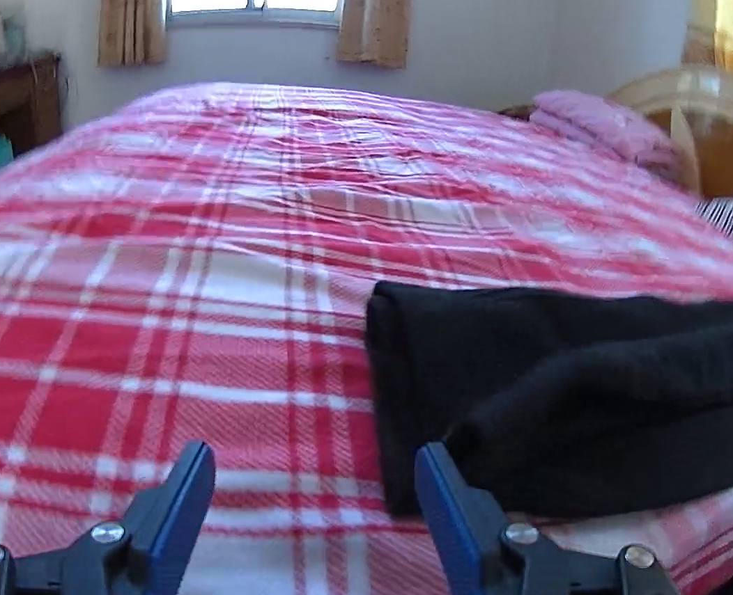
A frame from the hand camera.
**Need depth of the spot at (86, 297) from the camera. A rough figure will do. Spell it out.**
Eighteen centimetres

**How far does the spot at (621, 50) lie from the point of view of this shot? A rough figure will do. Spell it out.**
One hundred sixty centimetres

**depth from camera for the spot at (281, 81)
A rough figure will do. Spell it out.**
Two hundred twelve centimetres

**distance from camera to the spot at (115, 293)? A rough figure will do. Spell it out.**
Nineteen centimetres

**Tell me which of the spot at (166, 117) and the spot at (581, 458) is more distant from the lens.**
The spot at (166, 117)

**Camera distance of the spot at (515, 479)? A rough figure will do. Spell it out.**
Sixteen centimetres

